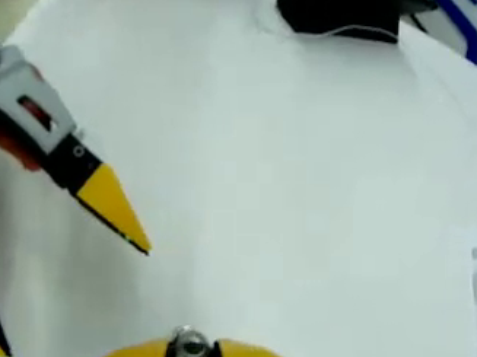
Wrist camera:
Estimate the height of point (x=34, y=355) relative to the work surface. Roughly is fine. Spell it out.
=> zero centimetres
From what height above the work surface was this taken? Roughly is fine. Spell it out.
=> twenty-one centimetres
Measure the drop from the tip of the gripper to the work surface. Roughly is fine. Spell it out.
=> eight centimetres
